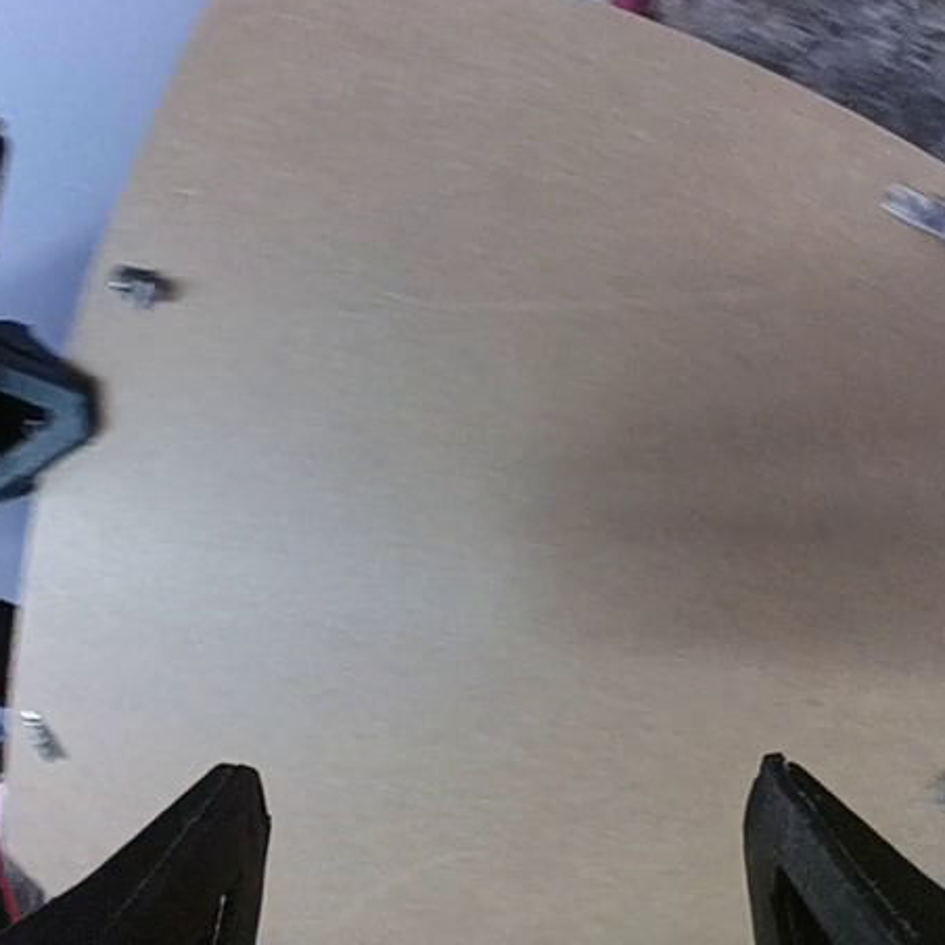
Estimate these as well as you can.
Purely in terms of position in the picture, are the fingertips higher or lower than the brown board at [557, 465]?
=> lower
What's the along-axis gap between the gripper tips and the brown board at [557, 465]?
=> 0.096 meters
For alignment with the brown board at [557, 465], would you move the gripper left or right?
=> right
